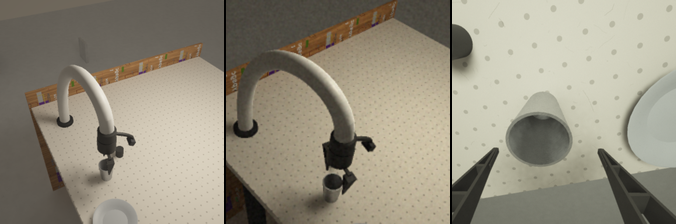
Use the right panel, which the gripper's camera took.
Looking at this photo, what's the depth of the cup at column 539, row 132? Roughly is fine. Seen from the camera, the cup at column 539, row 132 lies at a depth of 21 cm.
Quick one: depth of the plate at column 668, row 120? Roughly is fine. The plate at column 668, row 120 lies at roughly 25 cm from the camera.
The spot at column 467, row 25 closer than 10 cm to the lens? No
